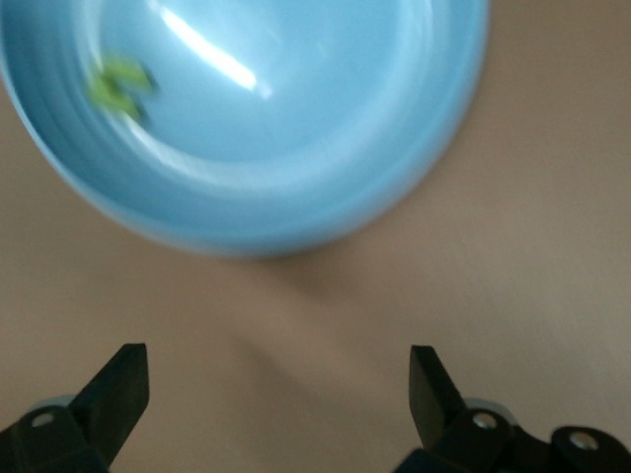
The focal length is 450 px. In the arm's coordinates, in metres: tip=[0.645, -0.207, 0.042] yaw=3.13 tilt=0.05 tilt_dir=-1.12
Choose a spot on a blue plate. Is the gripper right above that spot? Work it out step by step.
Blue plate: at (242, 86)
Where the gripper would land: (287, 329)
Gap right in the picture: about -0.017 m
Gap up in the picture: about 0.112 m
Picture right, in the arm's axes = (cos(yaw), sin(yaw)) = (cos(3.13), sin(3.13)) = (-1.000, 0.012)
Picture up, in the arm's axes = (-sin(yaw), cos(yaw)) = (-0.012, -1.000)
Move = gap right * picture right + gap up * picture up = -0.017 * (-1.000, 0.012) + 0.112 * (-0.012, -1.000) = (0.016, -0.112) m
Target = tip + move = (0.645, -0.207) + (0.016, -0.112) = (0.661, -0.319) m
Distance to move = sqrt(0.016^2 + (-0.112)^2) = 0.113 m
Lined up (within 0.02 m)? 0.113 >= 0.02, so no
